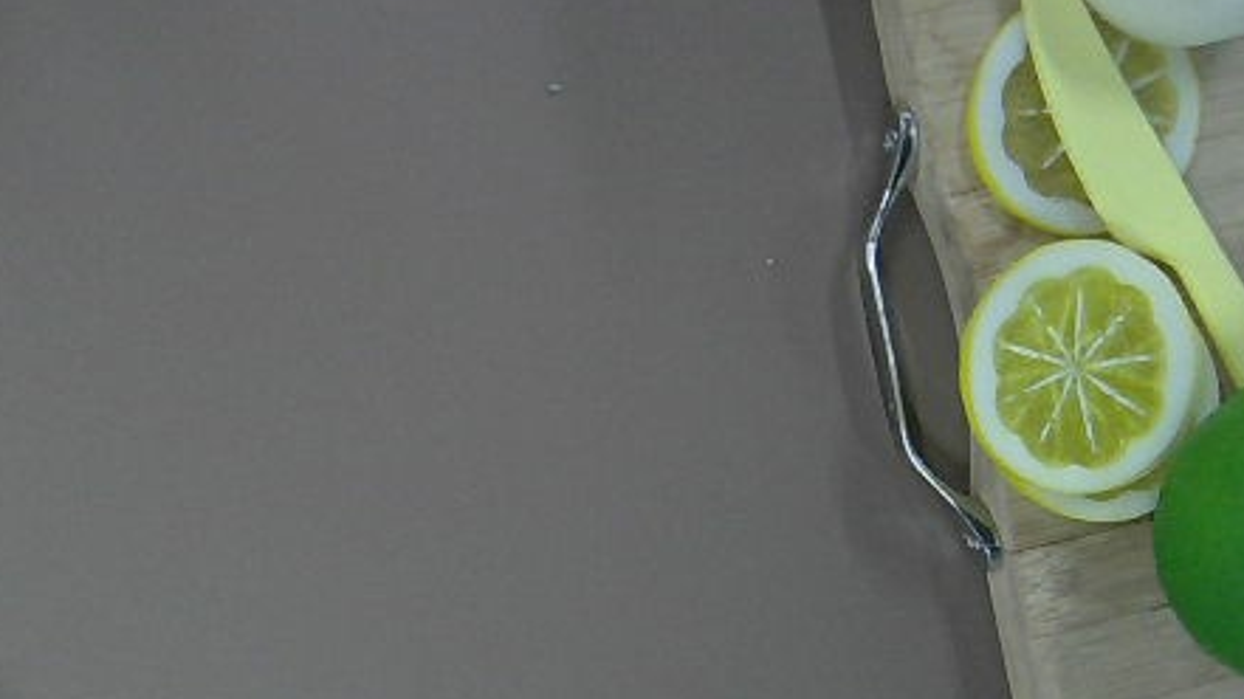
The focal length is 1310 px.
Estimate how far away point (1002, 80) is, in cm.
31.2
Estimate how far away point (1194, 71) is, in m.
0.32
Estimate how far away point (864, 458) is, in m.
0.34
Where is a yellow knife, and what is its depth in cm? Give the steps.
Pixel: (1129, 178)
Opposite edges: (1091, 204), (1170, 159)
Size in pixels = √((1170 − 1091)² + (204 − 159)²) = 91 px
True size ≈ 2.2 cm
Depth = focal length × true size ÷ size in pixels = 1310 × 2.2 ÷ 91 = 31.7 cm
